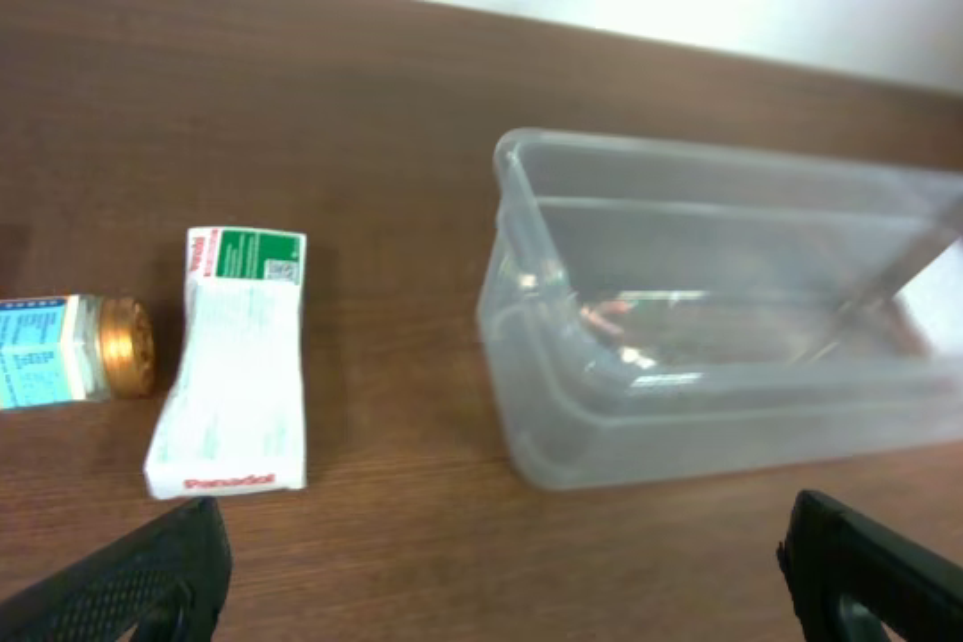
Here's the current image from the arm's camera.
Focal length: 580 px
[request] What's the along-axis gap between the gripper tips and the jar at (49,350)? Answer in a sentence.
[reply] Only counting the approach direction, the jar at (49,350) is forward of the fingertip plane by 102mm.
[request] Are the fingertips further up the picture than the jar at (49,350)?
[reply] No.
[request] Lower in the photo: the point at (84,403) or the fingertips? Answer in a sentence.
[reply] The fingertips are lower in the photo.
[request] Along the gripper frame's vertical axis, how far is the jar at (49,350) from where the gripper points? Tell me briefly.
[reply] Shift 24mm down.
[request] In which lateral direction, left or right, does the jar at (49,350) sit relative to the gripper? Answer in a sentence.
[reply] Relative to my fingers, the jar at (49,350) is on my left.
